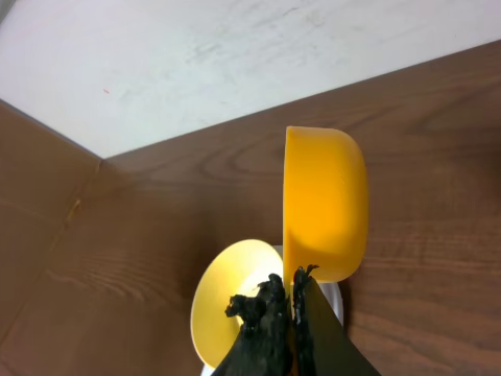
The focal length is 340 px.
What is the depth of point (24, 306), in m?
0.837
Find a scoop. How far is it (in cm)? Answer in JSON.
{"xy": [326, 189], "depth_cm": 11.2}
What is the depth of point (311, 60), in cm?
47.7
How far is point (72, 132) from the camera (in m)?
0.895
